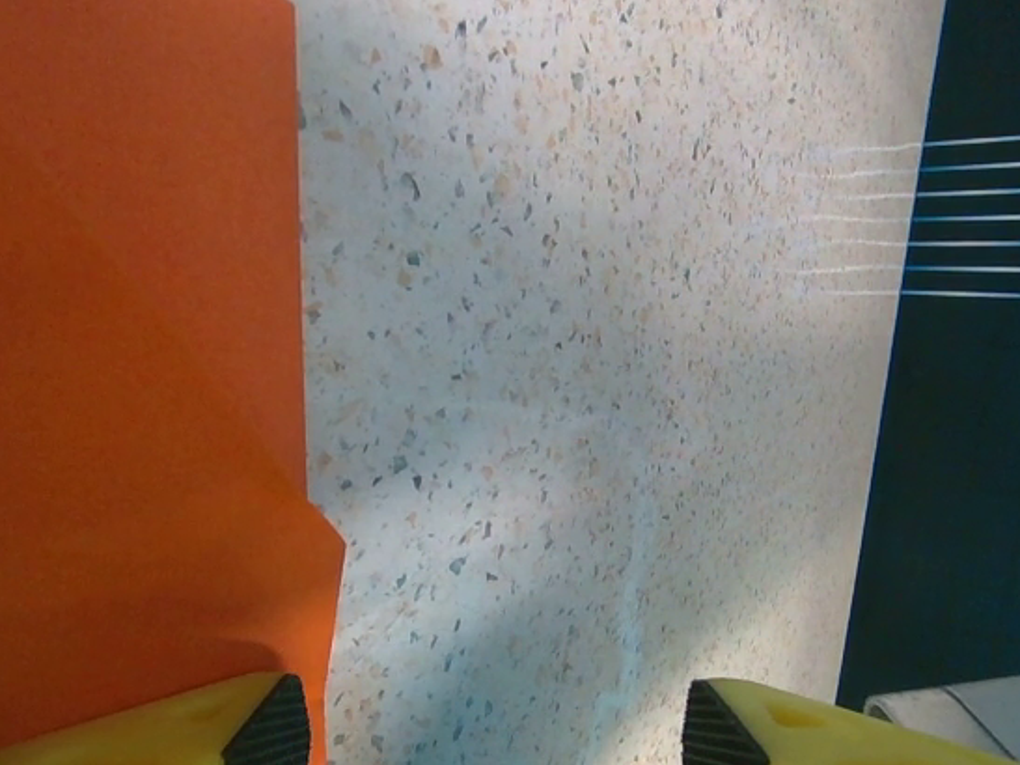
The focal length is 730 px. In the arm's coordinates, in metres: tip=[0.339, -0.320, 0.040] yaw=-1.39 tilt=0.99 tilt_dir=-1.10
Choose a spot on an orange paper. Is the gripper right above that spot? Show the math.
Orange paper: pixel (75, 368)
Spot straight below the gripper: (335, 645)
Gap right in the image: about -0.033 m
Gap up in the image: about 0.046 m
Image right, in the arm's axes = (cos(yaw), sin(yaw)) = (cos(-1.39), sin(-1.39)) = (0.180, -0.984)
Image up, in the arm's axes = (-sin(yaw), cos(yaw)) = (0.984, 0.180)
Move = gap right * image right + gap up * image up = -0.033 * (0.180, -0.984) + 0.046 * (0.984, 0.180) = (0.039, 0.041) m
Goal = tip + move = (0.339, -0.320) + (0.039, 0.041) = (0.378, -0.279) m
Length of the move = sqrt(0.039^2 + 0.041^2) = 0.057 m
Lined up (within 0.02 m)? 0.057 >= 0.02, so no
